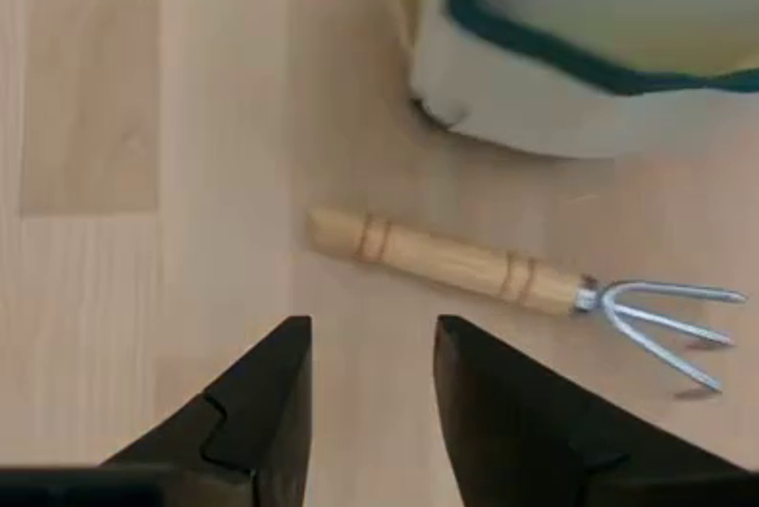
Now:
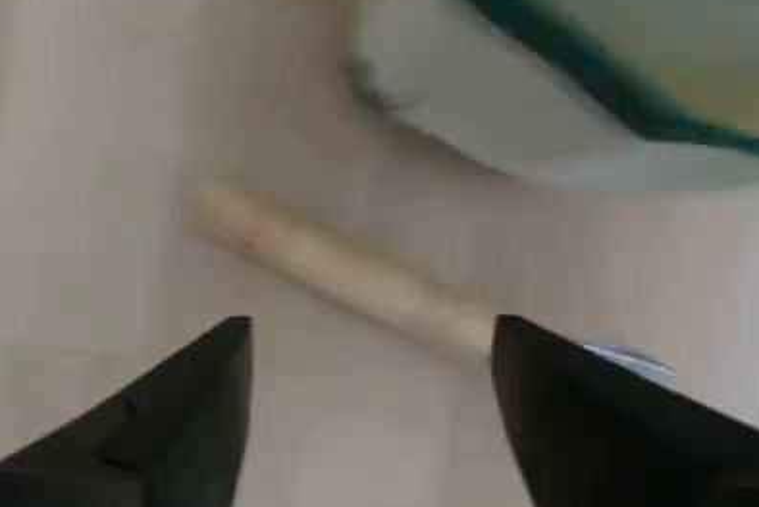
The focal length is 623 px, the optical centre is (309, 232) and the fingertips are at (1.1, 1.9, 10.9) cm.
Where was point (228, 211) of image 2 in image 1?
[336, 228]
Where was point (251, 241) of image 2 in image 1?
[359, 248]
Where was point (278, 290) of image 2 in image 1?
[388, 282]
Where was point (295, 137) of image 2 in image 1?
[379, 162]
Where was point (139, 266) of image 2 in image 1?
[279, 283]
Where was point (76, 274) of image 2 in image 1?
[235, 297]
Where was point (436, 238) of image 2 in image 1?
[507, 217]
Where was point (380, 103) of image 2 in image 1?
[439, 123]
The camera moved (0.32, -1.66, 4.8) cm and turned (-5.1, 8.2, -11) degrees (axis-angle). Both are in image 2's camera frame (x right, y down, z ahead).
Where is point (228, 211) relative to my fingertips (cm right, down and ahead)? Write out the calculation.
Match in image 1: (336, 228)
Lens distortion: small
With the camera's turn undone = (336, 228) rotated by (5.1, -8.2, 11) degrees = (253, 169)
Disparity in y = 169 - 211 = -42 px
Pixels from centre = 169 - 232 = -63 px
Depth = (focal length × move down - pixels from centre × move ahead) / disparity = (623 × (-1.66) - (-63) × 4.8) / (-42) = (-1034.18 - (-302.4)) / (-42) = -731.78 / (-42) = 17.4 cm
Right of the camera = (x - centre x) × depth / focal length = (228 - 309) × 17.4 / 623 = -2.3 cm
Down from the camera = (y - centre y) × depth / focal length = (211 - 232) × 17.4 / 623 = -0.6 cm
From the fingertips = (right, down, depth) - fingertips = (-2.3, -0.6, 17.4) - (1.1, 1.9, 10.9) = (-3.4, -2.5, 6.5) cm
Would the fingertips close on that exact spot? no
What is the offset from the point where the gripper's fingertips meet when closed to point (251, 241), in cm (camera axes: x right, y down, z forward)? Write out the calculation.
Match in image 1: (359, 248)
Lens distortion: small
With the camera's turn undone = (359, 248) rotated by (5.1, -8.2, 11) degrees = (272, 193)
Disparity in y = 193 - 241 = -48 px
Pixels from centre = 193 - 232 = -39 px
Depth = (focal length × move down - pixels from centre × move ahead) / disparity = (623 × (-1.66) - (-39) × 4.8) / (-48) = (-1034.18 - (-187.2)) / (-48) = -846.98 / (-48) = 17.6 cm
Right of the camera = (x - centre x) × depth / focal length = (251 - 309) × 17.6 / 623 = -1.6 cm
Down from the camera = (y - centre y) × depth / focal length = (241 - 232) × 17.6 / 623 = 0.3 cm
From the fingertips = (right, down, depth) - fingertips = (-1.6, 0.3, 17.6) - (1.1, 1.9, 10.9) = (-2.7, -1.6, 6.7) cm
Would the fingertips close on that exact spot? no
